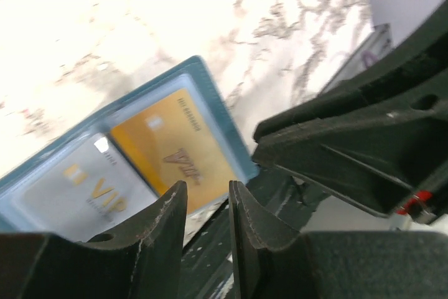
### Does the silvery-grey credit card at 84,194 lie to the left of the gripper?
Yes.

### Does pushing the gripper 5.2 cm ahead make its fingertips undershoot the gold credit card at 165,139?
No.

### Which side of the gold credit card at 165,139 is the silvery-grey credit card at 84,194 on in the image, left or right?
Left.

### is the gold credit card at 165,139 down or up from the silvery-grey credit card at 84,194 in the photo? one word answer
Up.

